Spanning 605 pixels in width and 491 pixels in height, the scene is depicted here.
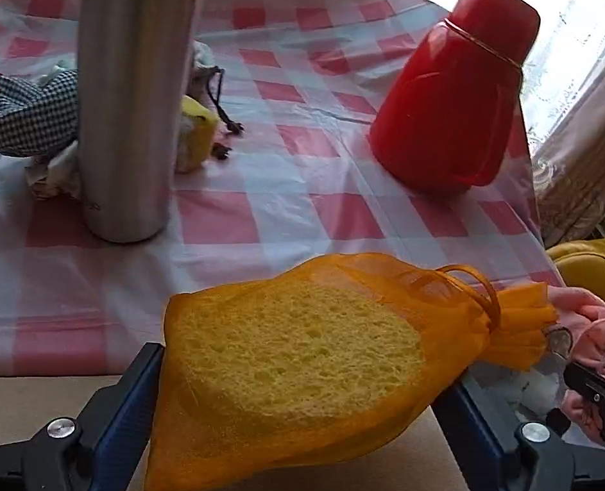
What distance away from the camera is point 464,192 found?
42.0 cm

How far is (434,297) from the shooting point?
0.339 ft

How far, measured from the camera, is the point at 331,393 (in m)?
0.082

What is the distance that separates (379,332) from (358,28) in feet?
2.045

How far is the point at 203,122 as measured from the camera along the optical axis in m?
0.281

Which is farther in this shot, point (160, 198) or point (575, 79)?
point (575, 79)

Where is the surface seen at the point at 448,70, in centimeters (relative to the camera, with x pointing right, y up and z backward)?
(13.6, 16.2, -32.3)

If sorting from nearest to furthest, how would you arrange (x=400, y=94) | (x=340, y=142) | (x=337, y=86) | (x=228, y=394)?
(x=228, y=394)
(x=400, y=94)
(x=340, y=142)
(x=337, y=86)

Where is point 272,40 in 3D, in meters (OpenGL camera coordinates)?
(-0.047, 0.324, -0.564)

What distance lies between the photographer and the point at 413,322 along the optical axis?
0.097 meters

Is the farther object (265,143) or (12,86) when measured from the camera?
(265,143)

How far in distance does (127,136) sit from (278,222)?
0.471ft

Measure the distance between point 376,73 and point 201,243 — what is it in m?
0.417

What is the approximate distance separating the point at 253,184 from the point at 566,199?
1.381m

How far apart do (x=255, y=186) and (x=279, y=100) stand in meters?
0.174

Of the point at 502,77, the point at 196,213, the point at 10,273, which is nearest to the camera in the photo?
the point at 10,273

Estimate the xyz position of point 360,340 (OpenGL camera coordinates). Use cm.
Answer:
(1.4, -2.3, -9.4)

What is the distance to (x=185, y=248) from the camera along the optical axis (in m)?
0.259

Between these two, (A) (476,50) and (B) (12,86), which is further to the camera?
(A) (476,50)

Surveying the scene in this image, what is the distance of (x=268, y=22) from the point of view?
57.8 cm

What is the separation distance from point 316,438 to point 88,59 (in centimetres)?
18.4

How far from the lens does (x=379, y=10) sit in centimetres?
59.0

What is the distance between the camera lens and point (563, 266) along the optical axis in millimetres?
711
